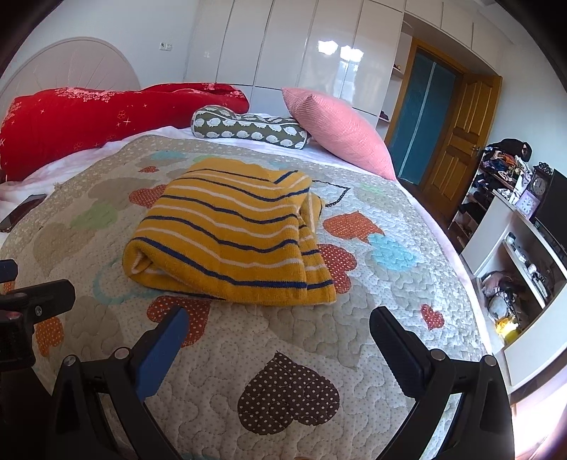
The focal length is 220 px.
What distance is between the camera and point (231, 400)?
0.129 m

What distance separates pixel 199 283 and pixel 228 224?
0.078 meters

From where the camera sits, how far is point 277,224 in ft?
0.768

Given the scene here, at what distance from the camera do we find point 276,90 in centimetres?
174.8

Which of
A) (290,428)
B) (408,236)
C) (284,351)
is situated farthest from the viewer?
(408,236)

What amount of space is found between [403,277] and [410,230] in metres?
0.159

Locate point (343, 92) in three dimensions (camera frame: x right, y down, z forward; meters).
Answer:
(0.610, -1.452, 1.647)

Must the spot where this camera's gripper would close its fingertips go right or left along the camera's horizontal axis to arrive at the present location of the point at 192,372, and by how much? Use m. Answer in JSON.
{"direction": "left", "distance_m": 0.069}

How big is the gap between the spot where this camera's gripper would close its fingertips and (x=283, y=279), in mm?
54

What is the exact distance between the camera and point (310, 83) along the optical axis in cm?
164.7

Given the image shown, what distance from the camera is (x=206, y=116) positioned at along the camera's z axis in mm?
599

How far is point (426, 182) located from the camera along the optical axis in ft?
8.308

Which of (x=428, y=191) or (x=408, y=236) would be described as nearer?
(x=408, y=236)

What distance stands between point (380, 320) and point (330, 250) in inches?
7.90

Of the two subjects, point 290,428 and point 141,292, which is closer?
point 290,428

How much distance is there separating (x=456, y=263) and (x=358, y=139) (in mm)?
443

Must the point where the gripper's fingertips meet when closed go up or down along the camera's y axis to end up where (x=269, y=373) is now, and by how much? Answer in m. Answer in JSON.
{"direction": "down", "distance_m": 0.065}

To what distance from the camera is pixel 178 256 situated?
16.7 cm

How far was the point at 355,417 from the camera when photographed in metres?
0.126

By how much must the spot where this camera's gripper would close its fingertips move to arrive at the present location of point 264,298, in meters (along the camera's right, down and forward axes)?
(-0.014, 0.010, 0.052)

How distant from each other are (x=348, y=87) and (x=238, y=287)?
2.204 m

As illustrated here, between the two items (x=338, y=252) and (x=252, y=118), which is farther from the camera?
(x=252, y=118)

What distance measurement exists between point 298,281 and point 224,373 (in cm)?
9.8

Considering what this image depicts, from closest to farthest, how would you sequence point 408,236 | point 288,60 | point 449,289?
point 449,289, point 408,236, point 288,60

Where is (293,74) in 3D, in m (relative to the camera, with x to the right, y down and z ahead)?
(0.136, -1.617, 1.617)

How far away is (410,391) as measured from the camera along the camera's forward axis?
59 millimetres

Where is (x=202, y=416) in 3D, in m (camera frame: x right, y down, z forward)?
(-0.056, 0.127, 0.116)
